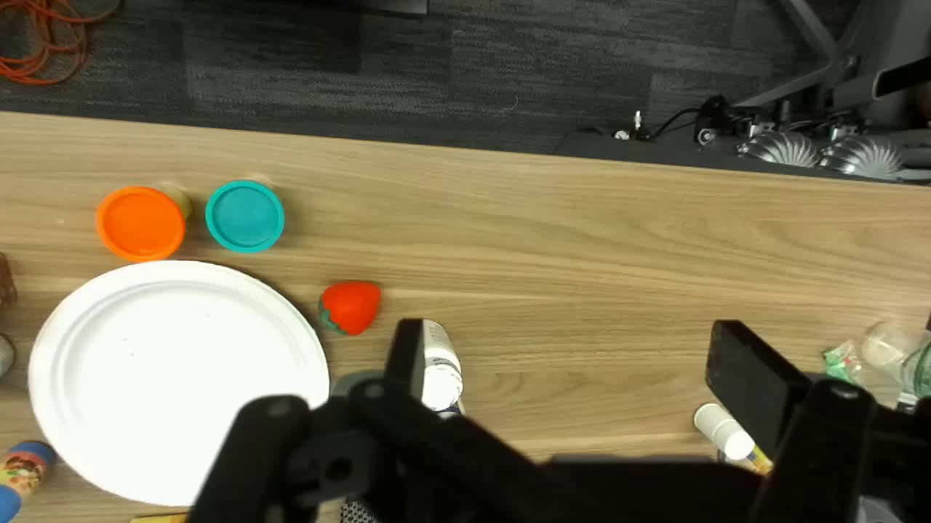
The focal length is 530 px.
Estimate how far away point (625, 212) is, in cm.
48.5
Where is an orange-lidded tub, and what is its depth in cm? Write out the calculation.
Position in the image: (141, 222)
Endpoints: (141, 186), (141, 261)
Span in the image = 261 - 186 = 75 px
Actual span ~ 5.0 cm
Depth = focal length * actual span / span in the image = 530 * 5.0 / 75 = 35.3 cm
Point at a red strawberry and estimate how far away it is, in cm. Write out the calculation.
Position in the image: (350, 307)
Endpoints: (321, 307), (380, 307)
Span in the image = 380 - 321 = 59 px
Actual span ~ 4.6 cm
Depth = focal length * actual span / span in the image = 530 * 4.6 / 59 = 41.3 cm
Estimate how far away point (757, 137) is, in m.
1.257
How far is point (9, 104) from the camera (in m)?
1.257
